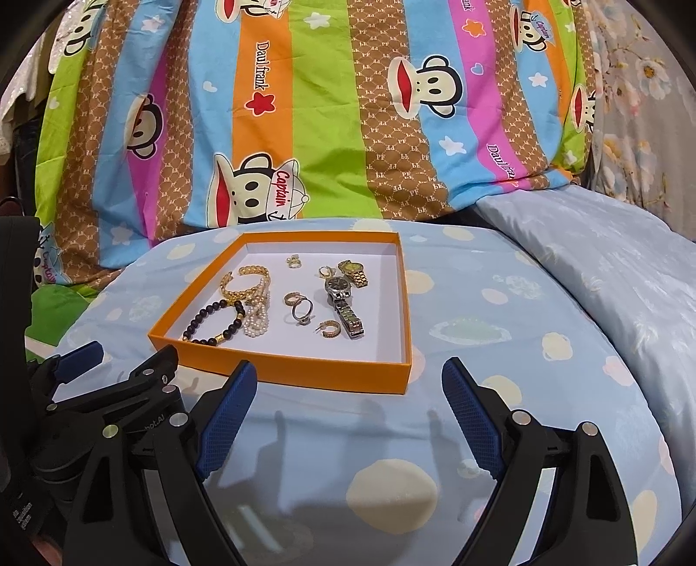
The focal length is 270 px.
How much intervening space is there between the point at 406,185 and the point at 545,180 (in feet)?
1.412

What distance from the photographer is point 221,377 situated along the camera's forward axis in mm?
185

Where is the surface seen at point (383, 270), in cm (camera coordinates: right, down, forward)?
(3.9, -2.6, 30.6)

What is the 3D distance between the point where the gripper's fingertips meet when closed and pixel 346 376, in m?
0.040

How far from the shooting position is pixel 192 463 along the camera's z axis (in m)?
0.054

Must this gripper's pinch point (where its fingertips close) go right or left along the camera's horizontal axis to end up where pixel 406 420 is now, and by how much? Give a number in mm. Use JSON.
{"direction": "right", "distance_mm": 35}

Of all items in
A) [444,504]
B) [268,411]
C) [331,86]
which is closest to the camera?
[444,504]

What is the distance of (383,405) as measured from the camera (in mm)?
165

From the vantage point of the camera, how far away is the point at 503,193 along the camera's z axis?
473mm

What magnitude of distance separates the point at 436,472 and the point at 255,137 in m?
0.606

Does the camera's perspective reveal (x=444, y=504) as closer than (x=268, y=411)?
Yes

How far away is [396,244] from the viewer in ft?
1.063

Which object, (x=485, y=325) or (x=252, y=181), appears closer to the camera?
(x=485, y=325)

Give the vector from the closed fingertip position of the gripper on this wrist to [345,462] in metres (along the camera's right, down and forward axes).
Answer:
(-0.003, 0.061, 0.004)

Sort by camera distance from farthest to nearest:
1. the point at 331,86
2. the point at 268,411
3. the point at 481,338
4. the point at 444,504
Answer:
the point at 331,86 → the point at 481,338 → the point at 268,411 → the point at 444,504

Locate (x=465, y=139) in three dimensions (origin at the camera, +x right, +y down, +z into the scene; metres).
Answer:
(0.274, -0.363, 0.520)

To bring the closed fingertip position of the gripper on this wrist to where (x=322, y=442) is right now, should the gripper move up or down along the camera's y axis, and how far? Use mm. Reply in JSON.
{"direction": "down", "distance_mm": 53}

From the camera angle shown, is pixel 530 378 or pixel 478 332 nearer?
pixel 530 378

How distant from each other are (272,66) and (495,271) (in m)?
0.634

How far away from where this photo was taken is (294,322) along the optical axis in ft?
0.784

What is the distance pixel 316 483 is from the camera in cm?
12.2

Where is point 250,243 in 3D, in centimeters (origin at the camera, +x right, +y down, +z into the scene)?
(-13.5, -6.8, 35.0)

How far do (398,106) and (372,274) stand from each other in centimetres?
46.4

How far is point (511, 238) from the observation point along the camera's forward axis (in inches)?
15.11

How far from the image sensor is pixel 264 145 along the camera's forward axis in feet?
1.585

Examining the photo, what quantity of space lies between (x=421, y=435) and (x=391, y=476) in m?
0.033

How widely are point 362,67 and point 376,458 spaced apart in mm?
710
